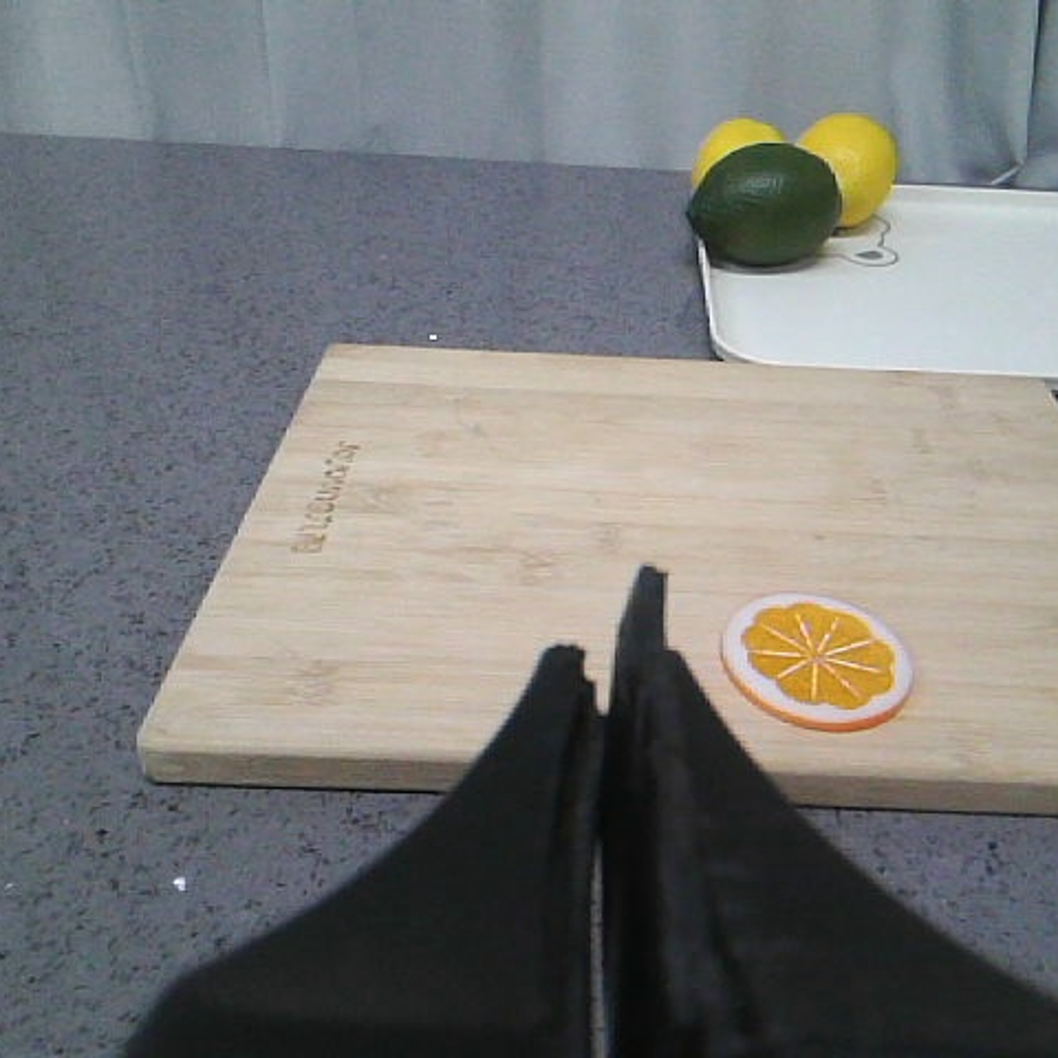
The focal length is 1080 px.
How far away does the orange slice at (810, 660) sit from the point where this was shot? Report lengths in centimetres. 33.2 centimetres
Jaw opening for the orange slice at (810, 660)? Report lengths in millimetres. 57 millimetres
